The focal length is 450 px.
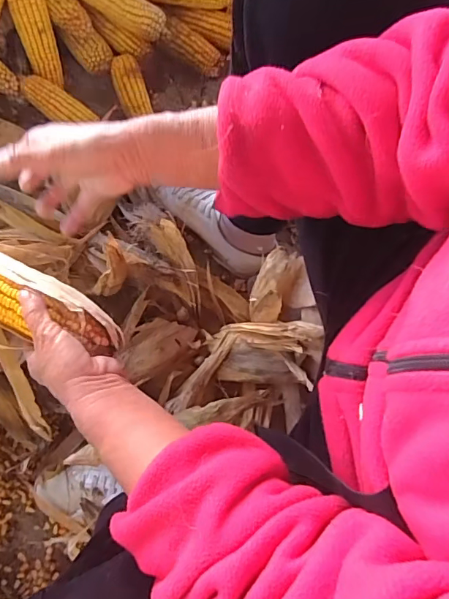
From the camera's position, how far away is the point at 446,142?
0.884 feet

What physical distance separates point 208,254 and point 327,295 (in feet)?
0.998

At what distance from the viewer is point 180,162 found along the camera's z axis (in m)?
0.335

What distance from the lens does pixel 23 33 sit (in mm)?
637

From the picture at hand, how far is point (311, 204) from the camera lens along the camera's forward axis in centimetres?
34.9

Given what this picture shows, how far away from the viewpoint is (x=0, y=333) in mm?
399

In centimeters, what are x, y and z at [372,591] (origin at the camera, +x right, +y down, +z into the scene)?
(5.6, 11.7, 20.5)

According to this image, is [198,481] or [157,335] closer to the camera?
[198,481]

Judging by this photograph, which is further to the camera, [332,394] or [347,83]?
[332,394]

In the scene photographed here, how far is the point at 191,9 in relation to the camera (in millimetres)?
739

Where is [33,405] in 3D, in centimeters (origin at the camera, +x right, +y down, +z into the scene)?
(-18.7, 10.2, 41.3)

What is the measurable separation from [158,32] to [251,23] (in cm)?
41.4

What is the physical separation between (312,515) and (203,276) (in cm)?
41.3

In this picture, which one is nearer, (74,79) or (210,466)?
(210,466)

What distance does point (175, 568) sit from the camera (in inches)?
10.38

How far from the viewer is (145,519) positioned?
0.919 feet

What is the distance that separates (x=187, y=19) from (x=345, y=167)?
0.594m

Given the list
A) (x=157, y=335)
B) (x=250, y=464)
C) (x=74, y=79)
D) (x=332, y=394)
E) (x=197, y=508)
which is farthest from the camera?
(x=74, y=79)

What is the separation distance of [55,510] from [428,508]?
516 millimetres

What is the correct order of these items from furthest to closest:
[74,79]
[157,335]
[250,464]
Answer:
[74,79], [157,335], [250,464]

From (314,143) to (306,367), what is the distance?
30.4cm

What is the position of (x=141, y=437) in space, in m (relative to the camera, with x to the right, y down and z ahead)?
(-0.063, 0.099, 0.327)

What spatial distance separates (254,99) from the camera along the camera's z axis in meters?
0.314
